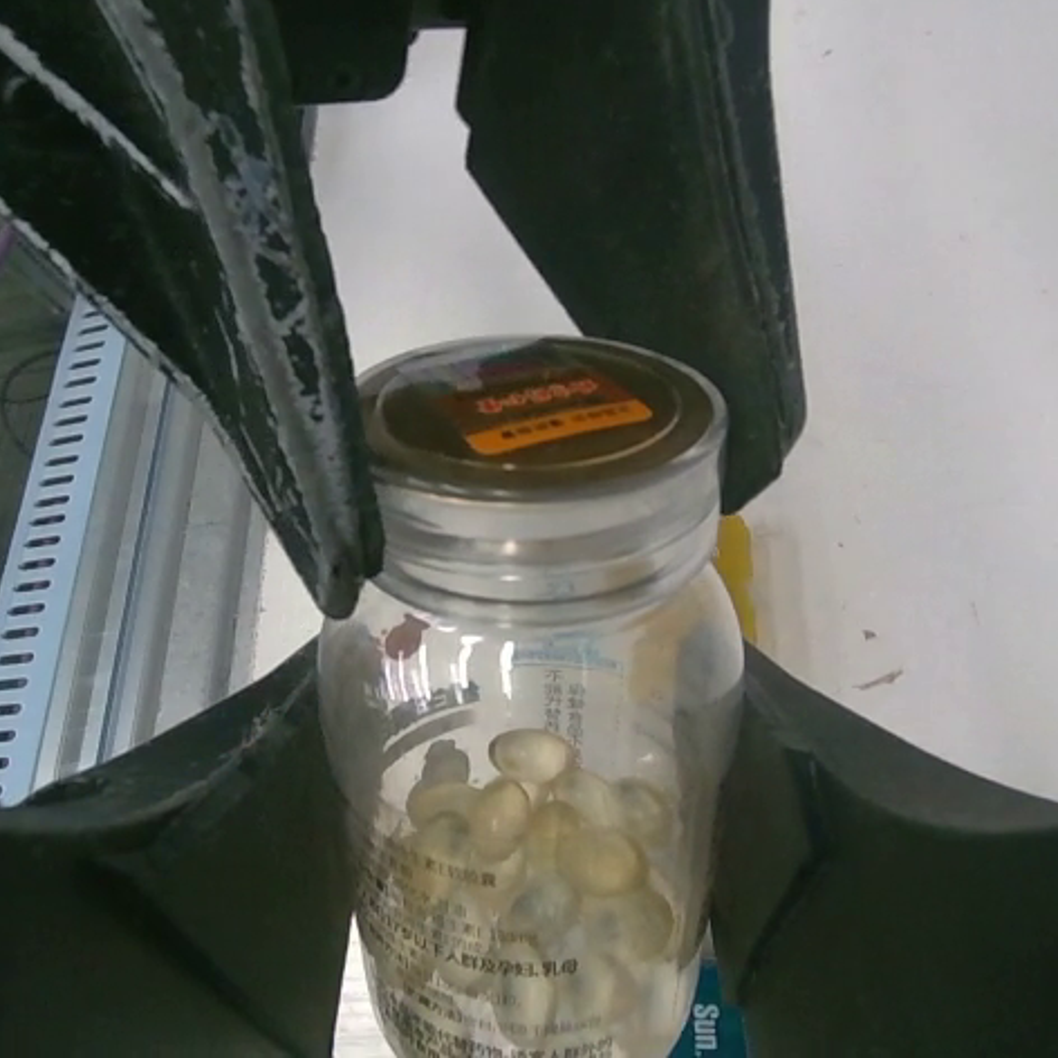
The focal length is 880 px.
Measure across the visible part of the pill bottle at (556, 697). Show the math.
Actual size ≈ 4.8 cm
Endpoints: (321, 697), (738, 697)
Size in pixels = 738 - 321 = 417 px
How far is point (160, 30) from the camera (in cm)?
6.2
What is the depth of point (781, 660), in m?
0.306
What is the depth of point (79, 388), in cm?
42.9
